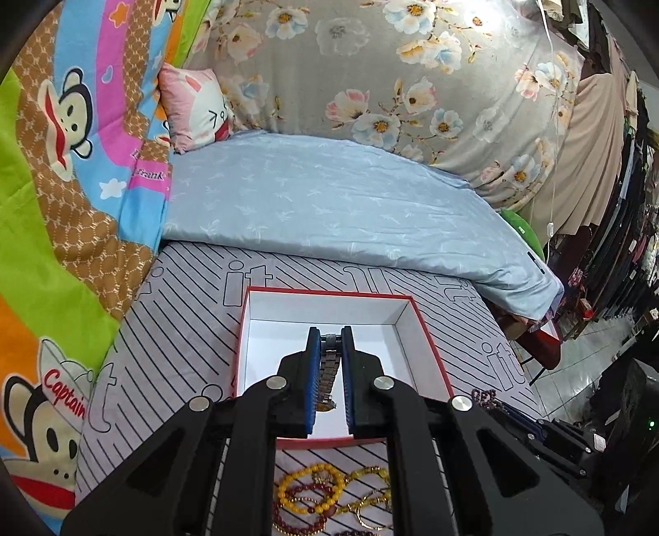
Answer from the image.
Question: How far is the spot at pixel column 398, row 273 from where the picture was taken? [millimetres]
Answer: 499 millimetres

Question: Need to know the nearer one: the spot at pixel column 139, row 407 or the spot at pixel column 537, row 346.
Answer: the spot at pixel column 139, row 407

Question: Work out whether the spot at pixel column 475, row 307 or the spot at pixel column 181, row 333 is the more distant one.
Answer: the spot at pixel column 475, row 307

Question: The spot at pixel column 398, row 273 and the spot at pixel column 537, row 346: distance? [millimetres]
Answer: 938 millimetres

